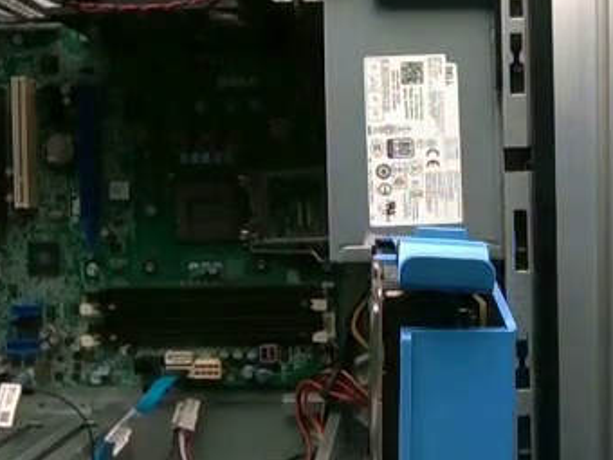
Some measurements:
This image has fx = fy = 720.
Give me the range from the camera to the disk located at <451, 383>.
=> Approximately 11.6 centimetres.
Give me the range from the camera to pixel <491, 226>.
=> Approximately 31.6 centimetres.
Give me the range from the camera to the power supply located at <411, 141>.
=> Approximately 32.1 centimetres.
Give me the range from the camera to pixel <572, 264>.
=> Approximately 46.5 centimetres.
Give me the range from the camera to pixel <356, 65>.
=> Approximately 32.2 centimetres.
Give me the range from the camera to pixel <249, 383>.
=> Approximately 48.1 centimetres.
